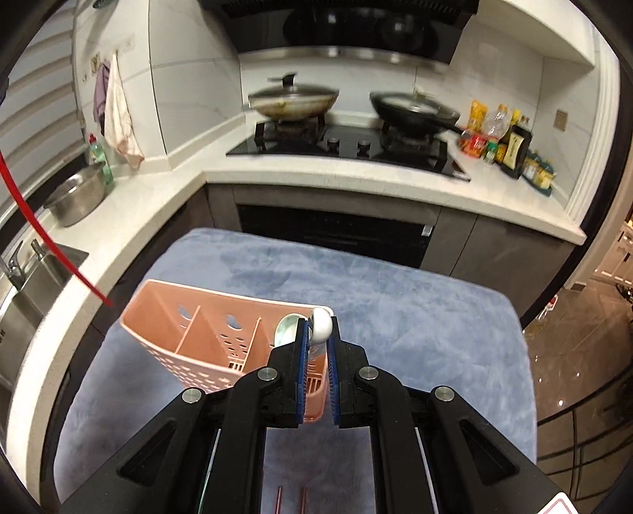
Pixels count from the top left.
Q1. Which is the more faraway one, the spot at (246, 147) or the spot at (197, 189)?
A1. The more distant is the spot at (246, 147).

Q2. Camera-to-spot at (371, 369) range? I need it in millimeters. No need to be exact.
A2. Estimated at 75 millimetres.

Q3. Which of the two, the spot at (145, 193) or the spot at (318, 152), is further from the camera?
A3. the spot at (318, 152)

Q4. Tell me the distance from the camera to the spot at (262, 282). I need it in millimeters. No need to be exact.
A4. Estimated at 393 millimetres.

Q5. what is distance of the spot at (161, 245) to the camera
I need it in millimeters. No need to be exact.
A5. It's 505 millimetres away.

